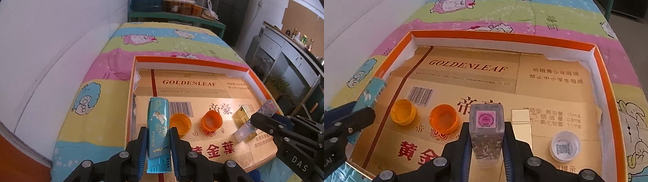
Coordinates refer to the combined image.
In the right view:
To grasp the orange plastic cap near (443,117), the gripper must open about 3.1 cm.
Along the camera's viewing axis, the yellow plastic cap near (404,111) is 18.8 cm out.
